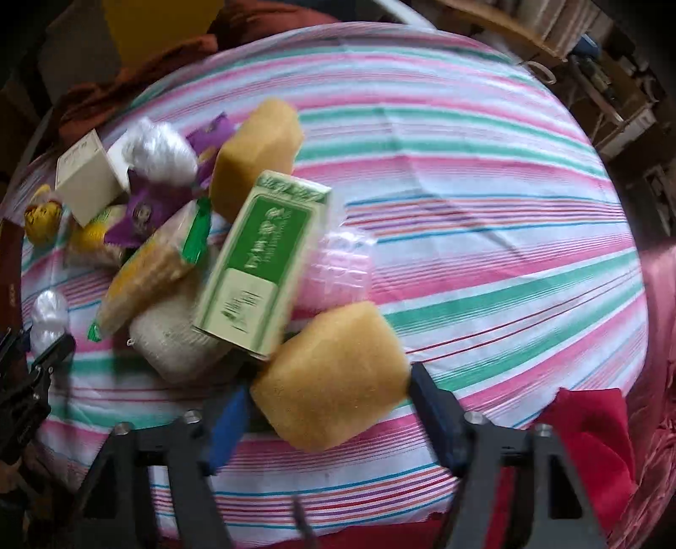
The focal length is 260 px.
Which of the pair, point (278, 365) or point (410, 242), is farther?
point (410, 242)

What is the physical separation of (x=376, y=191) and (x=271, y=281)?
11.0 cm

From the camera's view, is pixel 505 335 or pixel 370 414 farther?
pixel 505 335

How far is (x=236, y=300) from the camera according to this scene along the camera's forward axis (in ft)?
0.306

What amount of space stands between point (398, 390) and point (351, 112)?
211 mm

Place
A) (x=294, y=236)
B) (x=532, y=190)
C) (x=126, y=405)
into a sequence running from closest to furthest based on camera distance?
1. (x=294, y=236)
2. (x=126, y=405)
3. (x=532, y=190)

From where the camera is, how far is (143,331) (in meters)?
0.112

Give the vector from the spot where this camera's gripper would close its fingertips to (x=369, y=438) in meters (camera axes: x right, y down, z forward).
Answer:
(0.021, 0.047, 0.006)

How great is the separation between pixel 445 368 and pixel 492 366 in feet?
0.120

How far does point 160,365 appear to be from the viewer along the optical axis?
113 millimetres

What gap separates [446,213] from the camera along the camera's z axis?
16.4 centimetres

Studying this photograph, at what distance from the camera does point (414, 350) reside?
0.145m

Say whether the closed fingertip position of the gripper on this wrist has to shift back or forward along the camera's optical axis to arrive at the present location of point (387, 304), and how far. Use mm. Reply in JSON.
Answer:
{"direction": "forward", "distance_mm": 21}

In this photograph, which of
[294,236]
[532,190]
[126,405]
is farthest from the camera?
[532,190]

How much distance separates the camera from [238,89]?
0.187 m

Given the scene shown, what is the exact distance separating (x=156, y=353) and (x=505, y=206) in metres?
0.259

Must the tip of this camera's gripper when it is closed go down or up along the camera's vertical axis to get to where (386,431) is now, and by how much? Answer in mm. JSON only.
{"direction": "down", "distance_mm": 44}

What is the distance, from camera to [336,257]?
0.408 feet

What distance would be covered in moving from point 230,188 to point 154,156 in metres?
0.081

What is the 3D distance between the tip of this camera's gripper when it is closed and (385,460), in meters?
0.071

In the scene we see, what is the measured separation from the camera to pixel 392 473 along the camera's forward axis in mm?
130

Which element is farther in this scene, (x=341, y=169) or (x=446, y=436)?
(x=341, y=169)

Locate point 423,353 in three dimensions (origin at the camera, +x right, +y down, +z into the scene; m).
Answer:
(0.054, 0.035, 0.145)

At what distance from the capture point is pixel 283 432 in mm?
103

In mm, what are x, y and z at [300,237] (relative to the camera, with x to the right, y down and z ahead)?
(-13, -22, 100)

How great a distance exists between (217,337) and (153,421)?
0.372 ft

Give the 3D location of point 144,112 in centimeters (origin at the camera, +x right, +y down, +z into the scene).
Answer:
(-21.8, -21.2, 18.5)
